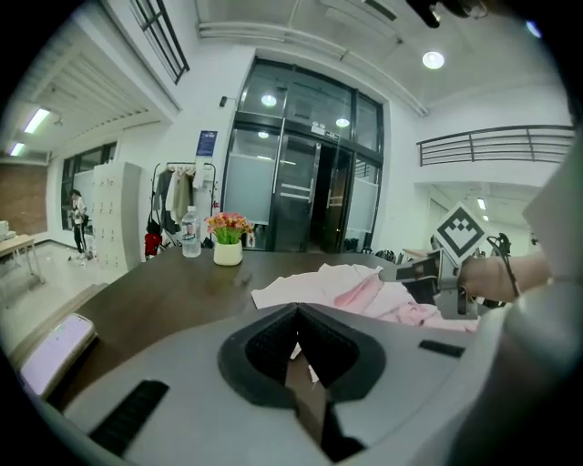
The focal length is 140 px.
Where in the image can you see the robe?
(365, 297)

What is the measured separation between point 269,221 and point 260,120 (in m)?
1.944

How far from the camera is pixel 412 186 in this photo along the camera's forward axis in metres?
2.996

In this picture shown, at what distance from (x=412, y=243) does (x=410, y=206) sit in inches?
45.88

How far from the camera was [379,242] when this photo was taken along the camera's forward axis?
303.3cm

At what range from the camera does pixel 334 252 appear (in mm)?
3106

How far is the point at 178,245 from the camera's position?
174.4 centimetres

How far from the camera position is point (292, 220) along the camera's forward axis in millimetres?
2713

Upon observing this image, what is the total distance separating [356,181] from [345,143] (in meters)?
0.898

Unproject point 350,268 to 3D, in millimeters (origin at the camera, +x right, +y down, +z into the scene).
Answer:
(247, 149, 572)

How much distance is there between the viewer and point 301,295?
33.9 centimetres

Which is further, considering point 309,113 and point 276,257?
point 309,113

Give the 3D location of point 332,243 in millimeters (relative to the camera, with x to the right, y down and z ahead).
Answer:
(924, 220, 3196)

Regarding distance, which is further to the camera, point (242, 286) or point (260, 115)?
point (260, 115)

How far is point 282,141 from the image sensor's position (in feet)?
7.590

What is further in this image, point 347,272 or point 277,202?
point 277,202

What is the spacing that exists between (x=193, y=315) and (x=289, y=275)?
311mm

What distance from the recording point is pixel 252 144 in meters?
2.267
